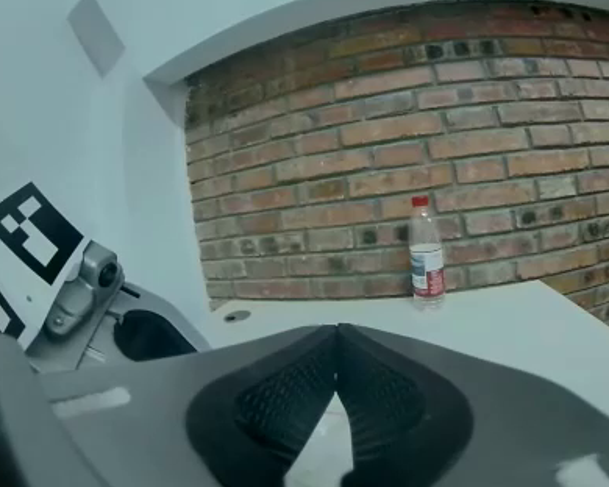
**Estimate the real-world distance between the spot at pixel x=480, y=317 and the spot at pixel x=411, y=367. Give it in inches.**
15.5 inches.

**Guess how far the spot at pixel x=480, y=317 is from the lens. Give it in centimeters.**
34.3 centimeters.

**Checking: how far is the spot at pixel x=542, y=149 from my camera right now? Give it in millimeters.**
331 millimeters.

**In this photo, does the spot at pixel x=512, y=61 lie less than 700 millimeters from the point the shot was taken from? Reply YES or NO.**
YES.

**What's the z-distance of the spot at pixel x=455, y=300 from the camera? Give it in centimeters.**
42.7 centimeters.

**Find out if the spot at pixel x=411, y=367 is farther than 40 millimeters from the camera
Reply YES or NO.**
YES.

